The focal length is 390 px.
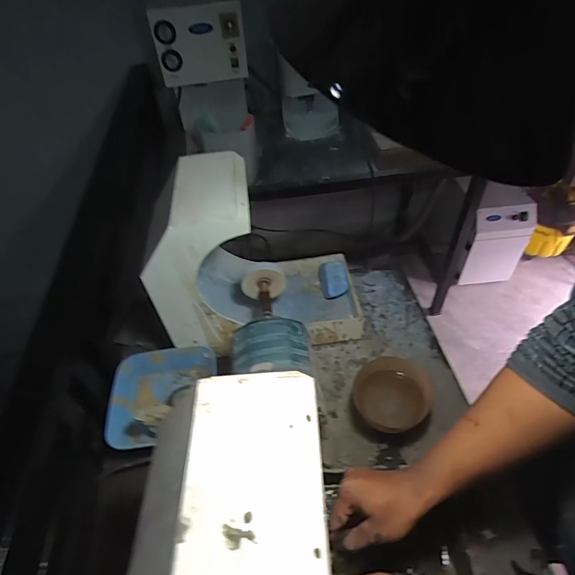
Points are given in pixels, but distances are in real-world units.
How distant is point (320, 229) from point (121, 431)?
1.462 metres

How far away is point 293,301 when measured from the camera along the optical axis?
84.4cm

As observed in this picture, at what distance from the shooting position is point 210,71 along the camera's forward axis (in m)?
1.095

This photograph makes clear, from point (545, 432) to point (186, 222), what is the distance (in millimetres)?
479

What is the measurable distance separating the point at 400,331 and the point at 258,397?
497 mm

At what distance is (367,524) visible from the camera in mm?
437

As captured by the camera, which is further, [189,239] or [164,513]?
[189,239]

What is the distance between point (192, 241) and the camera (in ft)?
1.819

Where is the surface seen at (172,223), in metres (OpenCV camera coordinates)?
(-0.155, -0.086, 0.526)

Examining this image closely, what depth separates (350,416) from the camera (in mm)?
674

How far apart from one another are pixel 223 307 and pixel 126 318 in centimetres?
23.0

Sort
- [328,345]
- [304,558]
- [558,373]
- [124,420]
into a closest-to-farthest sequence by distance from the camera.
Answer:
[304,558] < [558,373] < [124,420] < [328,345]

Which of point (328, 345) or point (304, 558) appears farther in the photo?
point (328, 345)

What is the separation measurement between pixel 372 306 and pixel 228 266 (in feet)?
1.054

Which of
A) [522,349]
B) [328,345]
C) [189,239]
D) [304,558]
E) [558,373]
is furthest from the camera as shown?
[328,345]

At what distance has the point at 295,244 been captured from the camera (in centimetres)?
197.3

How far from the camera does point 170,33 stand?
1.001 meters

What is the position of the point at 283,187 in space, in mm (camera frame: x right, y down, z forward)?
(-11, -295, 1143)

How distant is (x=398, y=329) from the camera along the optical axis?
787 millimetres

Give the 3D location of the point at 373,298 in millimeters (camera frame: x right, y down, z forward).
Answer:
(187, 25, 847)

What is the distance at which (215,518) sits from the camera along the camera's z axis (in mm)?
289

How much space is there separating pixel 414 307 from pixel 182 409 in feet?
1.900

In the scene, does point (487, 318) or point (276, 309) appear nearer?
point (276, 309)
